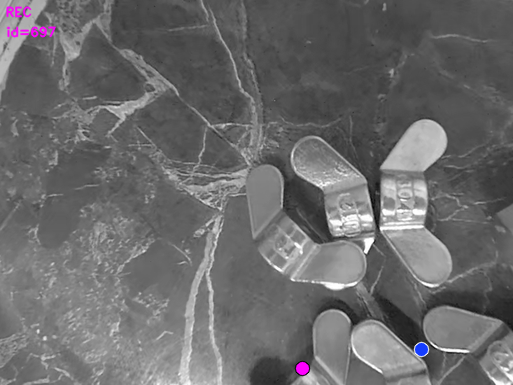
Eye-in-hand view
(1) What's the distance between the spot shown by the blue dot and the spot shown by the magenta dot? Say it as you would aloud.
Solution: Five centimetres
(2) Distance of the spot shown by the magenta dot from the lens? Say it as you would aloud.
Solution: Eighteen centimetres
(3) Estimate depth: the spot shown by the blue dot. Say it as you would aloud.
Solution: Eighteen centimetres
